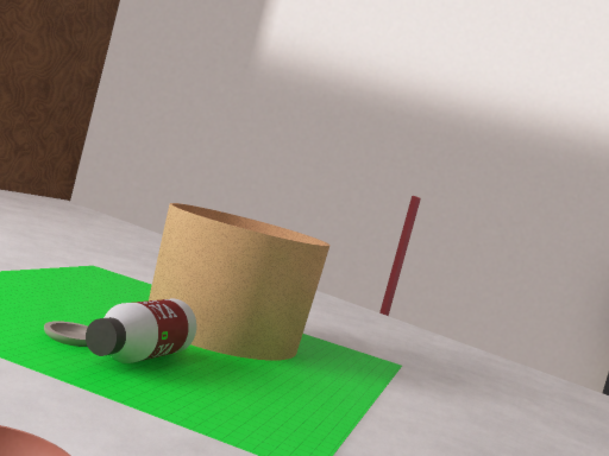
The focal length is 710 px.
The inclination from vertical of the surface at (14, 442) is 21 deg.
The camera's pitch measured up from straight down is 87 deg.
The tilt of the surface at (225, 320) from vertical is 2 deg.
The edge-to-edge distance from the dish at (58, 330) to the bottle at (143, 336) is 0.011 meters.
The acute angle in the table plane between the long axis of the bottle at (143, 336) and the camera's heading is 21 deg.
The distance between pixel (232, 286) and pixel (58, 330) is 0.168 meters.
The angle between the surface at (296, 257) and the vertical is 2 deg.
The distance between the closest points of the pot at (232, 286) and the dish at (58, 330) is 0.094 meters.
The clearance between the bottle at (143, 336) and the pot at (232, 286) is 0.047 meters.
